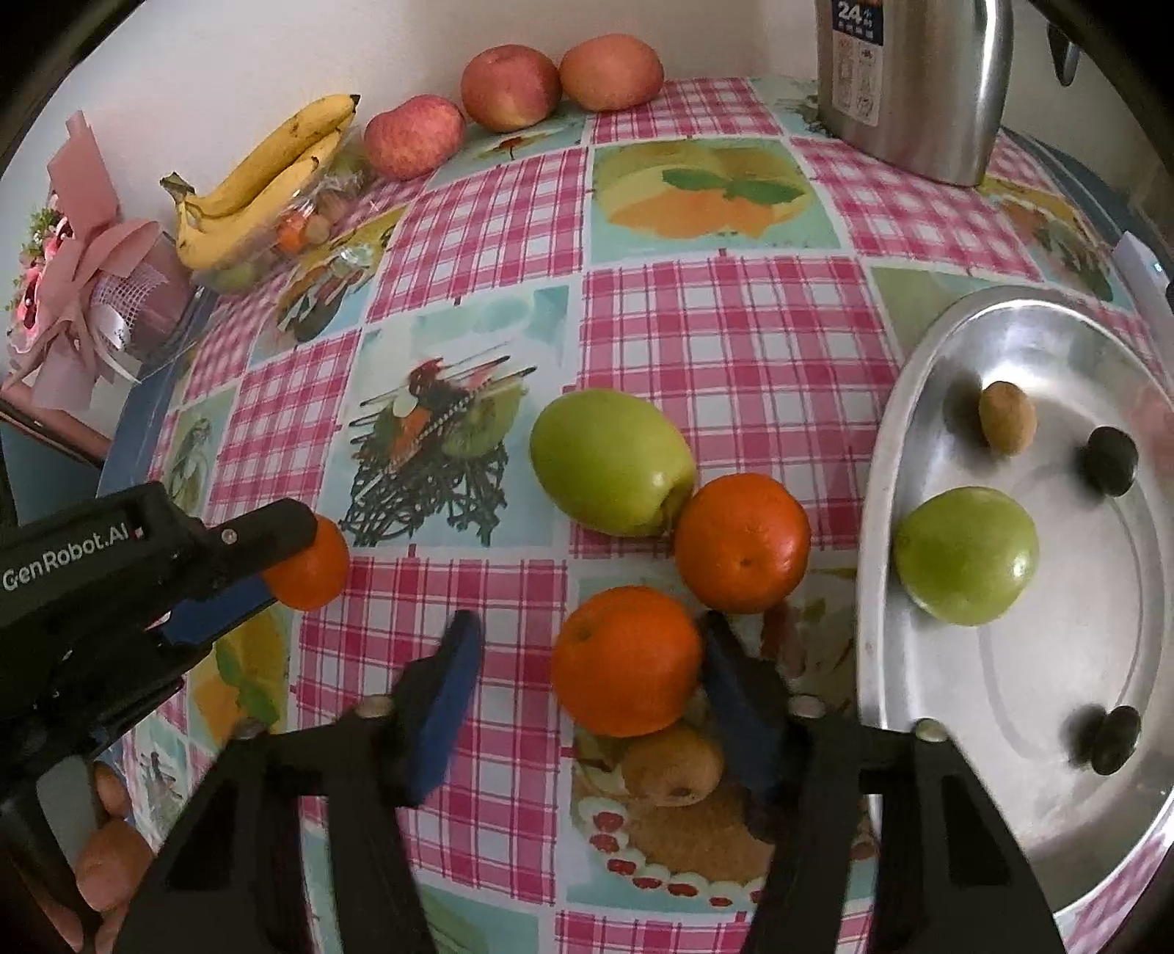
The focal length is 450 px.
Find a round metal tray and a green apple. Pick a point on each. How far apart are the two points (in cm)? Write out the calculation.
Round metal tray: at (903, 412), depth ≈ 9.7 cm
Green apple: at (611, 461), depth ≈ 11.4 cm
Difference across the image ≈ 8.0 cm
Depth difference = 11.4 − 9.7 = 1.7 cm
Straight-line distance = √(difference across the image² + depth difference²) = √(8.0² + 1.7²) = 8.2 cm
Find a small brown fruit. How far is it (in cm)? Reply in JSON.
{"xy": [672, 764], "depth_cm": 9.9}
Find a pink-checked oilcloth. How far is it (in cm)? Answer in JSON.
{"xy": [734, 353], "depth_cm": 15.0}
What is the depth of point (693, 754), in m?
0.099
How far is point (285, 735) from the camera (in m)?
0.063
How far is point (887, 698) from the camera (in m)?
0.084
